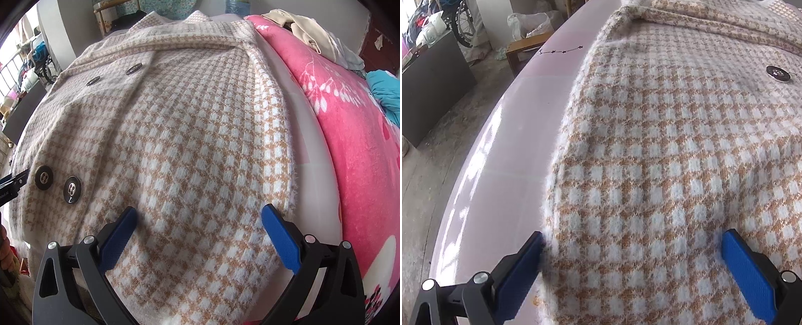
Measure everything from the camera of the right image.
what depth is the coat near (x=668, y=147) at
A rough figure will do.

~5 inches

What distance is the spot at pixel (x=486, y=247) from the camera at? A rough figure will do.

~5 inches

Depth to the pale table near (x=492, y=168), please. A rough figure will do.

~6 inches

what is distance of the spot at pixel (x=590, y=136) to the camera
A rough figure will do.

~5 inches

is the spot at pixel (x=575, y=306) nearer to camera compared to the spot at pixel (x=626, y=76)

yep

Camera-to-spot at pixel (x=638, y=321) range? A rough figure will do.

~3 inches

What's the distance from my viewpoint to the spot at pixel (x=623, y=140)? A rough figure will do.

~5 inches

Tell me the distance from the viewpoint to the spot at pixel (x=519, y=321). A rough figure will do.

~4 inches

